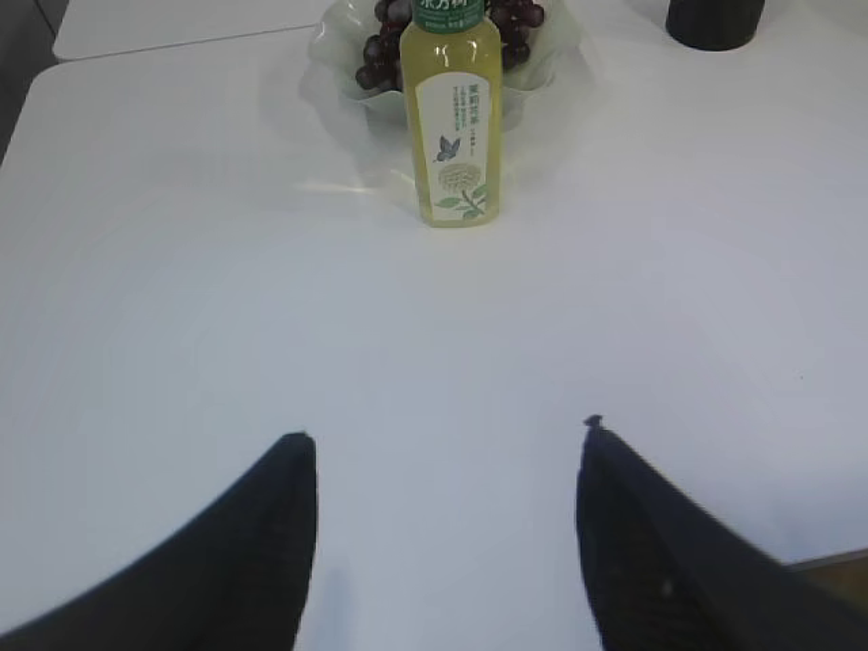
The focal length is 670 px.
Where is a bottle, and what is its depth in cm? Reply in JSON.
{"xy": [450, 44], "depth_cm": 38.0}
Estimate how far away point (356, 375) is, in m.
0.414
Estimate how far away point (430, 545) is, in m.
0.346
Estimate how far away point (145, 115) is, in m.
0.600
